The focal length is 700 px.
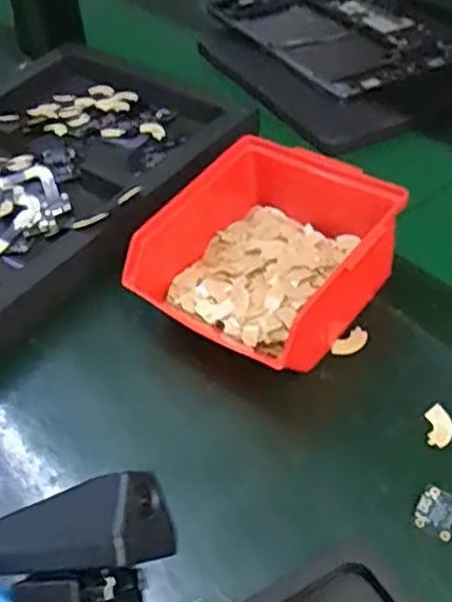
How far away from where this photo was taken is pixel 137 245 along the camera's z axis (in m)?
0.411

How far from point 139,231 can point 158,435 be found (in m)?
0.118

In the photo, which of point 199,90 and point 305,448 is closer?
point 305,448

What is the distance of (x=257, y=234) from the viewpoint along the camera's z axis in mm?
460

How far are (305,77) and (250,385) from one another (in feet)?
1.096

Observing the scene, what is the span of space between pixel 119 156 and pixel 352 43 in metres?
0.264

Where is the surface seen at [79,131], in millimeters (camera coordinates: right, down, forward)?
(-120, -139, 573)

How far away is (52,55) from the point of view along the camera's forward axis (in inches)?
24.54

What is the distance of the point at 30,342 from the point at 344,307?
193mm

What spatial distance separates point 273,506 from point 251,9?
1.796 ft

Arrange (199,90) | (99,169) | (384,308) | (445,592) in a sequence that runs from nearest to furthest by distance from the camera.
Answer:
(445,592), (384,308), (99,169), (199,90)

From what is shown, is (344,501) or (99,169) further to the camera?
(99,169)

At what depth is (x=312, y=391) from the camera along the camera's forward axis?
1.322 feet

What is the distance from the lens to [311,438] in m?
0.383

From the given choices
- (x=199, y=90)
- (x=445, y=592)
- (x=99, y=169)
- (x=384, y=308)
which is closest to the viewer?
(x=445, y=592)

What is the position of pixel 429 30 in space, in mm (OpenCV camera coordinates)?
(187, -249, 662)

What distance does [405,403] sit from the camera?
1.276 feet

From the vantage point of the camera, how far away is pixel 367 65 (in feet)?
2.074

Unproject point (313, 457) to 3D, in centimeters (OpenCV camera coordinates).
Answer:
(4.6, 8.4, 37.5)

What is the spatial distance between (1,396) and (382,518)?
0.746 ft

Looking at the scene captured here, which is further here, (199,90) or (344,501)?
(199,90)

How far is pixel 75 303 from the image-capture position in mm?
445

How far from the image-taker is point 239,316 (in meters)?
0.422
